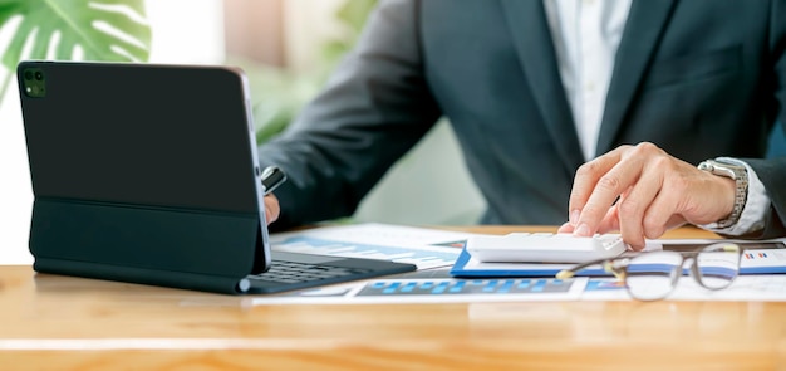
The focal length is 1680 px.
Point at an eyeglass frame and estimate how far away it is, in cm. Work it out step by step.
Location: (686, 257)
Edges: (555, 277), (741, 262)
Size in pixels = √((741 − 555)² + (277 − 262)²) = 187 px
Physical size ≈ 17.4 cm
Distance = focal length × physical size ÷ size in pixels = 1680 × 17.4 ÷ 187 = 156.3 cm
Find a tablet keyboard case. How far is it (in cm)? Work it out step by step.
Location: (143, 175)
Edges: (18, 74), (256, 253)
Size in pixels = √((256 − 18)² + (253 − 74)²) = 298 px
Physical size ≈ 29.1 cm
Distance = focal length × physical size ÷ size in pixels = 1680 × 29.1 ÷ 298 = 164.1 cm
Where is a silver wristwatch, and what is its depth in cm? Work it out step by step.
Location: (738, 188)
Edges: (722, 161), (738, 219)
Size in pixels = √((738 − 722)² + (219 − 161)²) = 60 px
Physical size ≈ 6.8 cm
Distance = focal length × physical size ÷ size in pixels = 1680 × 6.8 ÷ 60 = 190.4 cm
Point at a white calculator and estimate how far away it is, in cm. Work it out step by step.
Location: (544, 248)
Edges: (466, 248), (627, 247)
Size in pixels = √((627 − 466)² + (248 − 247)²) = 161 px
Physical size ≈ 15.8 cm
Distance = focal length × physical size ÷ size in pixels = 1680 × 15.8 ÷ 161 = 164.9 cm
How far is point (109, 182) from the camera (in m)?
1.675
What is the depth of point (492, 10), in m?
2.513
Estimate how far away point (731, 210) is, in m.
1.879
